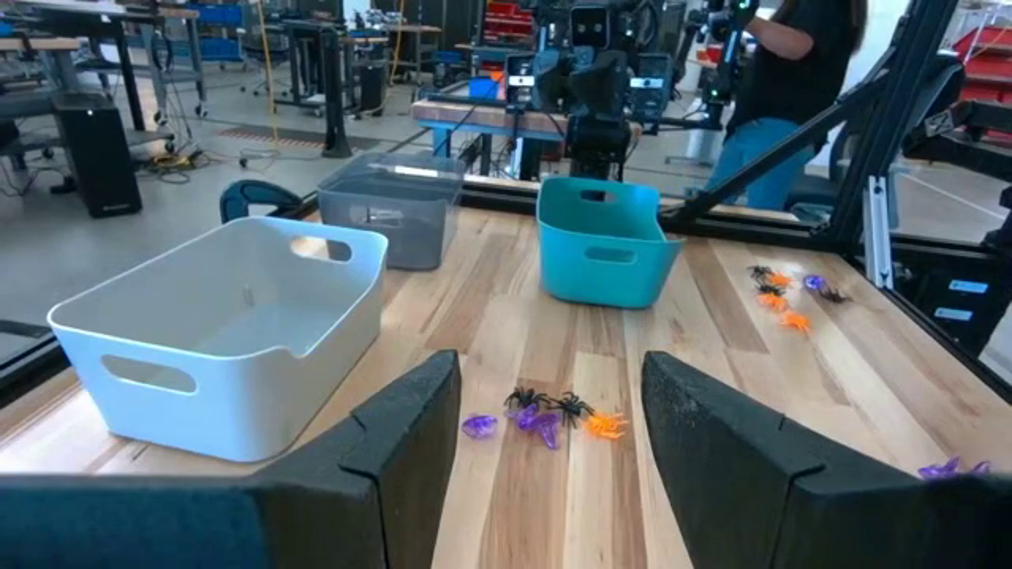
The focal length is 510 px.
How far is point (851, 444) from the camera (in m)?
0.36
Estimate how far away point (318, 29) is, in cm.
410.9
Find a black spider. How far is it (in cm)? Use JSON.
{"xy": [571, 405], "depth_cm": 37.2}
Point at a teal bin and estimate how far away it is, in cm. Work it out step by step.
Location: (609, 253)
Endpoints: (540, 235), (678, 252)
Span in pixels = √((678 − 540)² + (252 − 235)²) = 139 px
Physical span ≈ 12.9 cm
Distance from the camera = focal length × physical span ÷ span in pixels = 510 × 12.9 ÷ 139 = 47.3 cm
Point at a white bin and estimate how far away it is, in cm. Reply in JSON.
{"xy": [215, 342], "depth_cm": 40.6}
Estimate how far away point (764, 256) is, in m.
0.68
